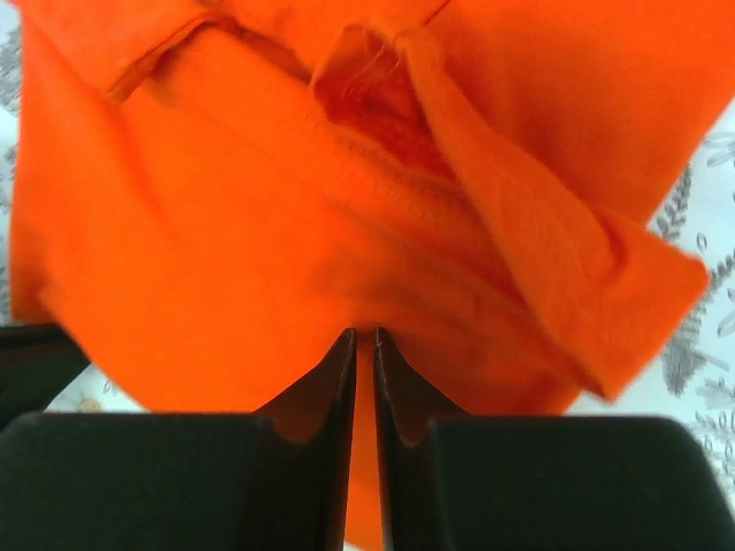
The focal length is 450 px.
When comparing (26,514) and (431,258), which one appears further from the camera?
(431,258)

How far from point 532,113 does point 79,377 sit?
0.26 m

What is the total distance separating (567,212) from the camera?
10.7 cm

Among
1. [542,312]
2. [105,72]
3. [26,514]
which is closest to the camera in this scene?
[26,514]

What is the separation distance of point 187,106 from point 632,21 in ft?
0.43

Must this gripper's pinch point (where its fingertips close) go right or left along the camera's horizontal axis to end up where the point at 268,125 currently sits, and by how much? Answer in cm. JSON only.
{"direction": "left", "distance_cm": 2.9}

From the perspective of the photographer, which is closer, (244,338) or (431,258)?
(431,258)

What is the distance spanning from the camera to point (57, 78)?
0.17 m

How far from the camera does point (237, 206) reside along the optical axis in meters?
0.16

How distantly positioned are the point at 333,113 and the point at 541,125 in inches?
2.33

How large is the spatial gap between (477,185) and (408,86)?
39mm

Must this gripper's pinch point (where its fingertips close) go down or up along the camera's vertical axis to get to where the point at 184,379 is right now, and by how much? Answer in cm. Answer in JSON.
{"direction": "down", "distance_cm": 2.3}

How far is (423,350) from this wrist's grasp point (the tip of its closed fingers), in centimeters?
2.0

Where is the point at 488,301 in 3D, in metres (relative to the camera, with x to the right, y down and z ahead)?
(0.036, 0.006, 0.135)

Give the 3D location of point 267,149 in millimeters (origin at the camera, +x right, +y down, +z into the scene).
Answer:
(-31, -41, 140)

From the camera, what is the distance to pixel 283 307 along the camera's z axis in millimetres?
164

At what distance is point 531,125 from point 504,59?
0.02 m

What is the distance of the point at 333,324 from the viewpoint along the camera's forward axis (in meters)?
0.16

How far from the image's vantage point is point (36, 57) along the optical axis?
0.17 meters

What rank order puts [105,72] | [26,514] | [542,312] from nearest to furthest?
1. [26,514]
2. [542,312]
3. [105,72]

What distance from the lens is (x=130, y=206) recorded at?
0.18 meters

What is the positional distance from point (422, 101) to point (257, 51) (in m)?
0.05

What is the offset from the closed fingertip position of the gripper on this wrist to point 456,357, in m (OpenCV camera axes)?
(0.030, 0.006, -0.002)

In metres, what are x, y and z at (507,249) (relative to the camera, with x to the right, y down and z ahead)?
(0.033, -0.007, 0.108)

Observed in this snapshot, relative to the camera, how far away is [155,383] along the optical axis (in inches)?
7.87

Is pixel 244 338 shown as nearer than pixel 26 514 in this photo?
No

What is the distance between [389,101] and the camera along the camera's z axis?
0.429 feet
